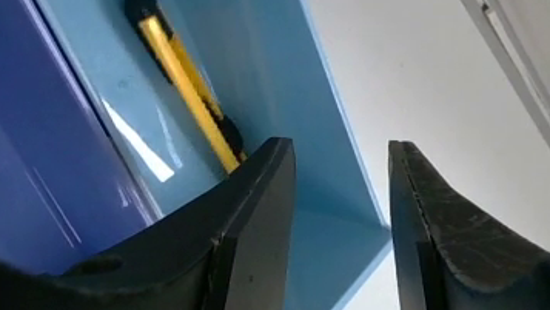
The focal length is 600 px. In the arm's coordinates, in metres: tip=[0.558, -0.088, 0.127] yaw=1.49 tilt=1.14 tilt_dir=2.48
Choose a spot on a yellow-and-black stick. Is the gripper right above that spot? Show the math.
Yellow-and-black stick: pixel (145, 14)
Going straight down, the gripper lands at: (120, 127)
Error right in the picture ~ 0.007 m
Error up in the picture ~ 0.041 m
Picture right, in the arm's axes = (cos(yaw), sin(yaw)) = (cos(1.49), sin(1.49)) = (0.081, 0.997)
Picture up, in the arm's axes = (-sin(yaw), cos(yaw)) = (-0.997, 0.081)
Move = error right * picture right + error up * picture up = 0.007 * (0.081, 0.997) + 0.041 * (-0.997, 0.081) = (-0.040, 0.010) m
Target = tip + move = (0.558, -0.088) + (-0.040, 0.010) = (0.518, -0.078) m
Distance to move = sqrt((-0.040)**2 + 0.010**2) = 0.041 m
Lined up (within 0.02 m)? 0.041 >= 0.02, so no
